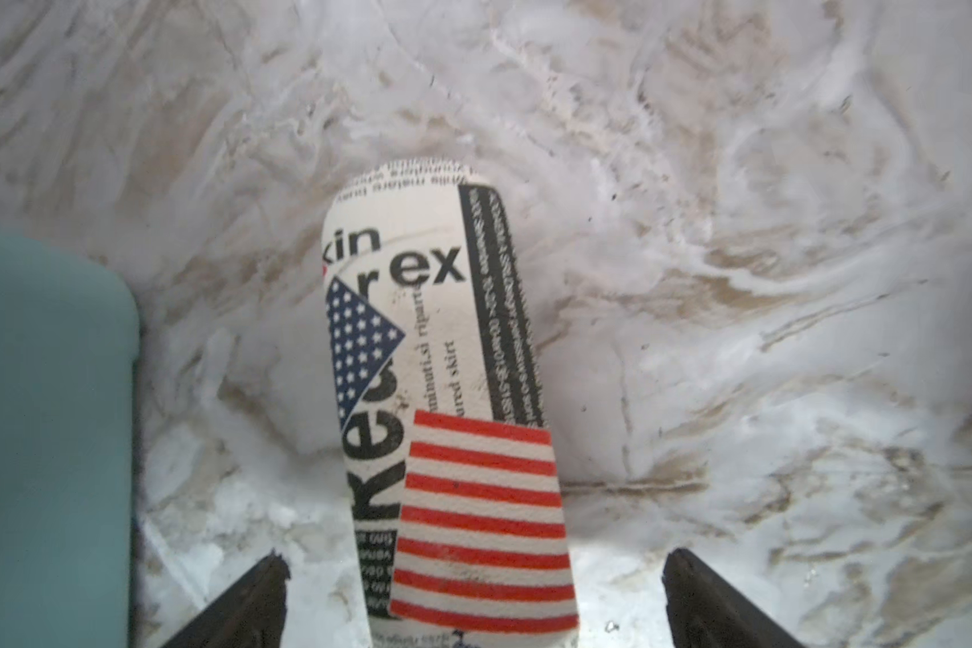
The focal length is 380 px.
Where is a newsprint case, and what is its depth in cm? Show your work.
Position in the image: (436, 367)
Opposite edges: (340, 442), (542, 412)
Apparent size = sqrt((542 - 340)^2 + (442 - 412)^2) = 204 px
Real size: about 5.9 cm
Distance from the camera = focal length * real size / apparent size = 380 * 5.9 / 204 = 11.0 cm
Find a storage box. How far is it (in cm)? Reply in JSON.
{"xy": [20, 444], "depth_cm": 10.9}
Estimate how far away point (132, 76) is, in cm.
16.7
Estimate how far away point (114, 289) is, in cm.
14.7
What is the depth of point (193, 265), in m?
0.156
